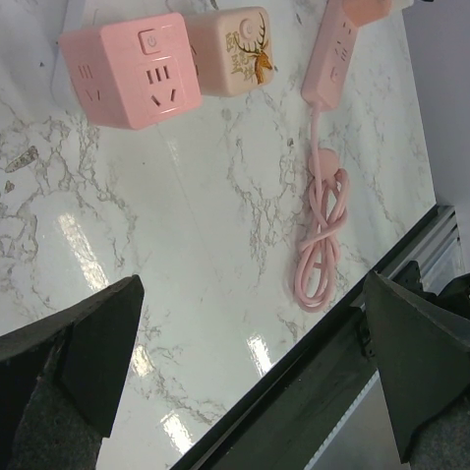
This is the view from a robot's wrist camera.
Which is farther out, the deer-printed block at (229, 39) or the pink socket block at (131, 69)?
(1) the deer-printed block
(2) the pink socket block
1
How far is the deer-printed block at (229, 39) away from the pink socket block at (131, 69)?
(1) 0.082 metres
(2) 0.041 metres
1
Whats the length of the pink socket block at (131, 69)
(1) 0.235 metres
(2) 0.081 metres
(3) 0.400 metres
(4) 0.137 metres
2
